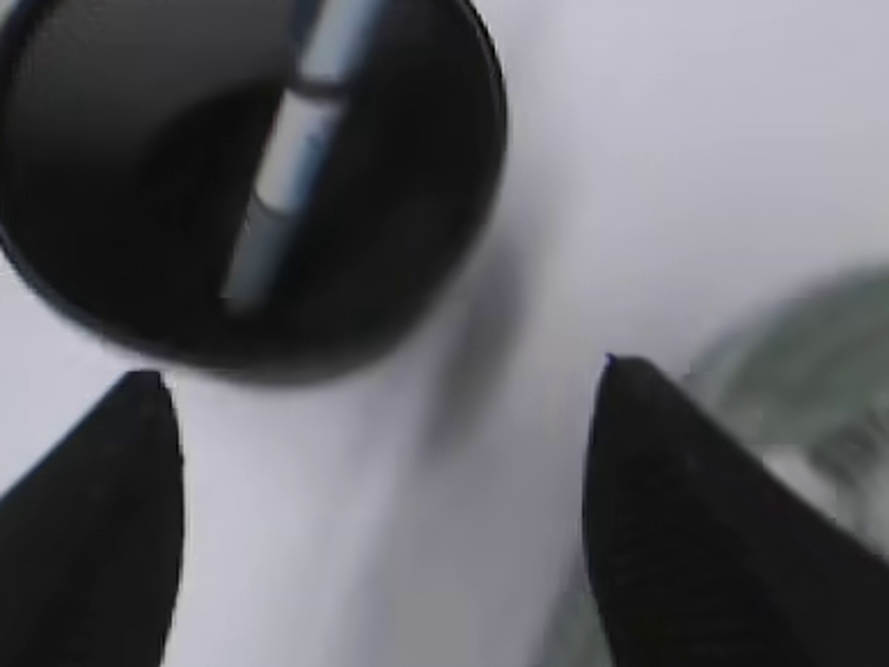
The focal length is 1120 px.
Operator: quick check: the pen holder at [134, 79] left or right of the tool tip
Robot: left
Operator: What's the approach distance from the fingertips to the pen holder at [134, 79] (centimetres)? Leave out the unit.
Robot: 9
